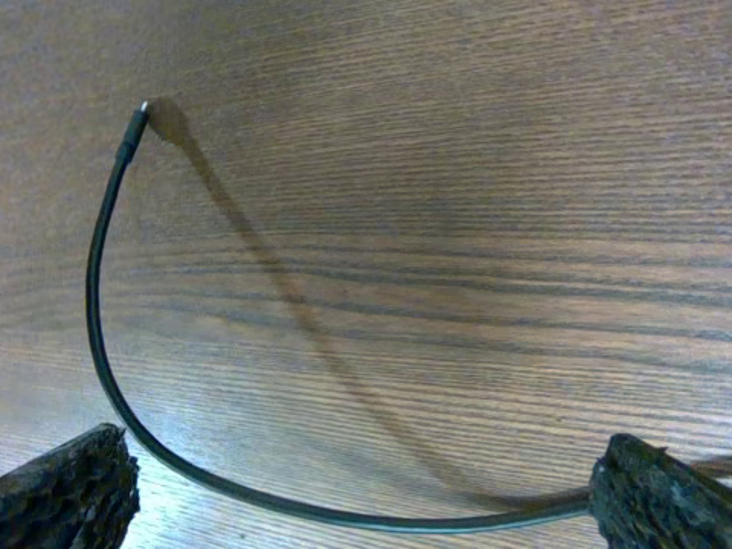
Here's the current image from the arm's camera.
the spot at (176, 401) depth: 8 inches
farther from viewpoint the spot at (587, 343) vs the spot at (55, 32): the spot at (55, 32)
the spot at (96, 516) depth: 3 inches
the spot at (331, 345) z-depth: 7 inches
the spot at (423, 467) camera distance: 7 inches
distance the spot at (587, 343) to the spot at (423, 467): 3 inches
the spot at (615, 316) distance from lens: 6 inches
